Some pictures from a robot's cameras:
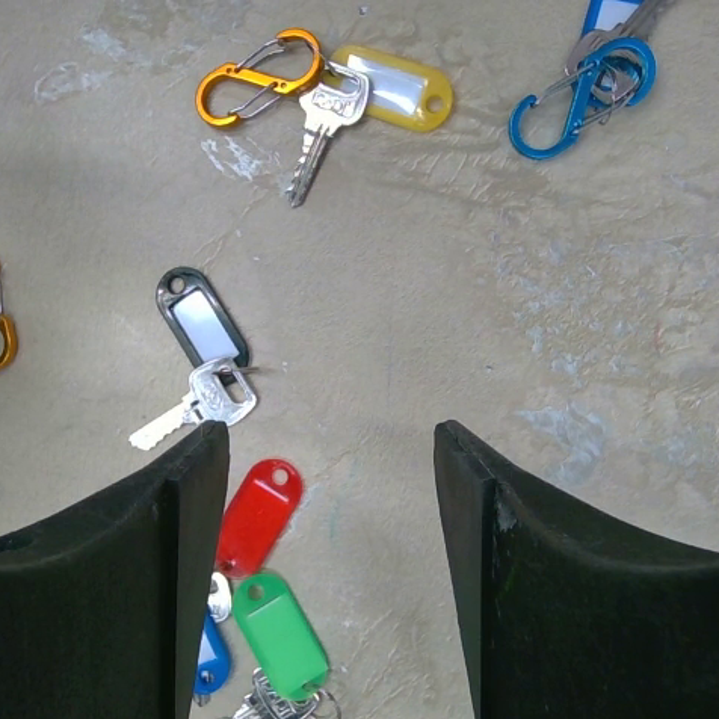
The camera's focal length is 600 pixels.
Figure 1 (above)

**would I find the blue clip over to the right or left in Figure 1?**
right

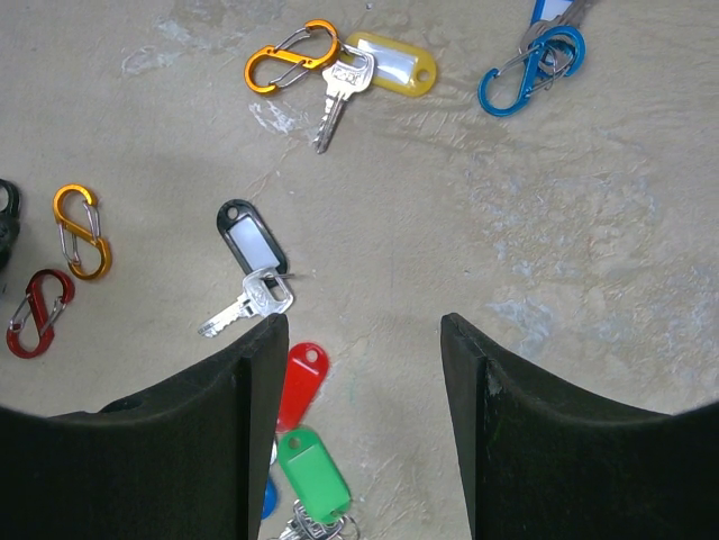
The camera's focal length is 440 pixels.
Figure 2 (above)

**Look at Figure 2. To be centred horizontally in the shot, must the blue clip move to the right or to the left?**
left

